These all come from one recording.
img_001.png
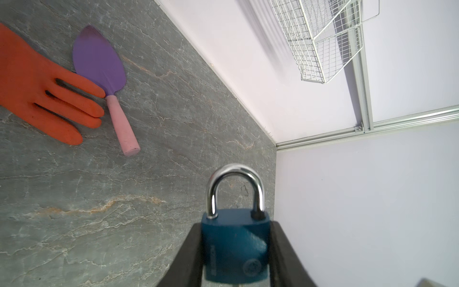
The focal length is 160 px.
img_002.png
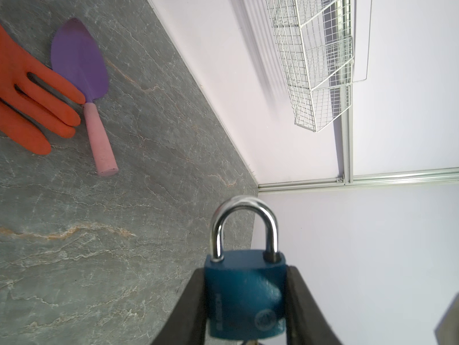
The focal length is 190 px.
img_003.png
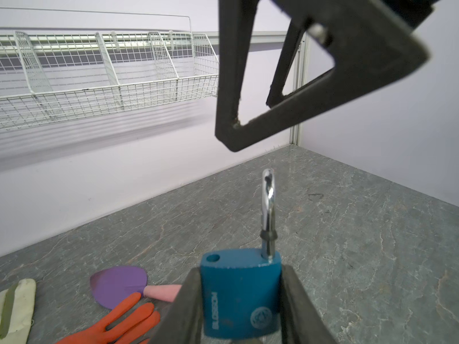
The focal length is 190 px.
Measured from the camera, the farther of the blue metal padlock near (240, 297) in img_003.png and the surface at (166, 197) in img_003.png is the surface at (166, 197) in img_003.png.
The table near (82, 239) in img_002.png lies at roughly 28.8 cm from the camera.
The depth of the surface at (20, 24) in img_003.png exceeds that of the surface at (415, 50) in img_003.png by 32.0 cm.
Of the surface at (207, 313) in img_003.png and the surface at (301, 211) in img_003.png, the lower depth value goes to the surface at (207, 313) in img_003.png.
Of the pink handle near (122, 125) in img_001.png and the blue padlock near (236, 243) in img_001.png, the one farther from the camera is the pink handle.
